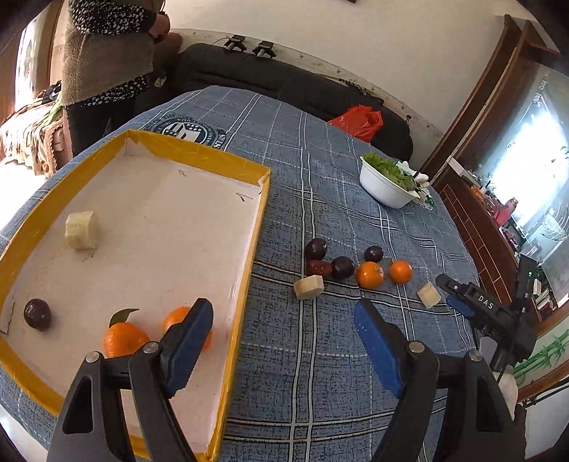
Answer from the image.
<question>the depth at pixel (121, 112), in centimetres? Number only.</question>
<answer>76.8</answer>
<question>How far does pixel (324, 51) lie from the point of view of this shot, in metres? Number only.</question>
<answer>1.240</answer>
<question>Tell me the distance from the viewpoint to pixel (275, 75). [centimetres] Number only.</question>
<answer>122.4</answer>
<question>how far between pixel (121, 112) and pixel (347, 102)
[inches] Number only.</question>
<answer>54.4</answer>
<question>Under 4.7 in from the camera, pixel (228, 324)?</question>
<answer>No.</answer>
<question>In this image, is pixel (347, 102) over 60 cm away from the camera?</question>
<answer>Yes.</answer>
